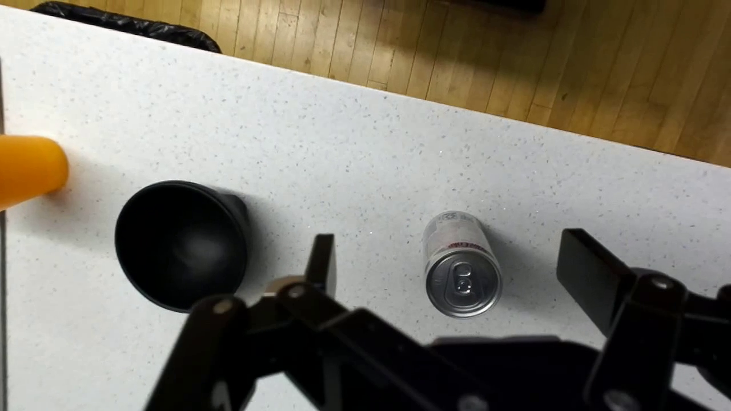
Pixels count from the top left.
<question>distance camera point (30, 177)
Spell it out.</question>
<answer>thirty-eight centimetres</answer>
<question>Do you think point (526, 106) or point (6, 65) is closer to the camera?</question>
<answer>point (6, 65)</answer>
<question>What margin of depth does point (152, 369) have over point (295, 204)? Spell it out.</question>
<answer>six centimetres</answer>
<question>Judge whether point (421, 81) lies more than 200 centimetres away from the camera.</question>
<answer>nope</answer>
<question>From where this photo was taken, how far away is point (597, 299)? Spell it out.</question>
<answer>fourteen centimetres</answer>
